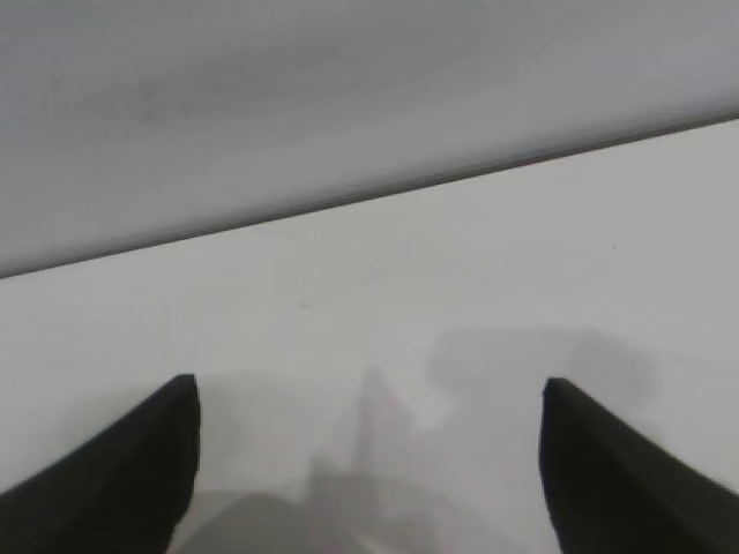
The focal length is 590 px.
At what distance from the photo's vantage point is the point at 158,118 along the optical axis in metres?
0.345

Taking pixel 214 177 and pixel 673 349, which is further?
pixel 214 177

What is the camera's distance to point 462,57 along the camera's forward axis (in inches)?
12.51

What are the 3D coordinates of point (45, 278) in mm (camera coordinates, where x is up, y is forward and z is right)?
(-10, 394, -216)

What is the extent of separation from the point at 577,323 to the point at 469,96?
14.5cm

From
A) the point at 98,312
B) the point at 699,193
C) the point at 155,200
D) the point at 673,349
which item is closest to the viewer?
the point at 673,349

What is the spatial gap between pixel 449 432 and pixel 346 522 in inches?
2.39

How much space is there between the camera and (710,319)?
0.261 m

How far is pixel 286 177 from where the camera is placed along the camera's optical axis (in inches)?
15.56

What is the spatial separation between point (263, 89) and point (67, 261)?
0.677ft

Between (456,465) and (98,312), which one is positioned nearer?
(456,465)

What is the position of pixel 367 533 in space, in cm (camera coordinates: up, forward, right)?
(-11.9, 26.2, -0.2)

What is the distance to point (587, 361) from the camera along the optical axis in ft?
0.873

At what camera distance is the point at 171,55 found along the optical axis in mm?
306

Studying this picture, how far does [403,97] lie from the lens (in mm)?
339

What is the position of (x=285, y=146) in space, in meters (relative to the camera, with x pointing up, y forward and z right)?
(0.074, 0.371, -0.055)

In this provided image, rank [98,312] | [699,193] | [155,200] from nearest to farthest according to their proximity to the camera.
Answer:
[699,193] < [98,312] < [155,200]

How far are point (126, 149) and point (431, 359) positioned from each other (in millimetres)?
229

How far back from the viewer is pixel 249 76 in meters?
0.321

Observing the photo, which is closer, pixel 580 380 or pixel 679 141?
pixel 580 380

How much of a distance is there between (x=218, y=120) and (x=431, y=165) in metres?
0.130

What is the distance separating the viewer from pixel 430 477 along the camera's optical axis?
263mm

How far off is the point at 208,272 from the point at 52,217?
5.90 inches
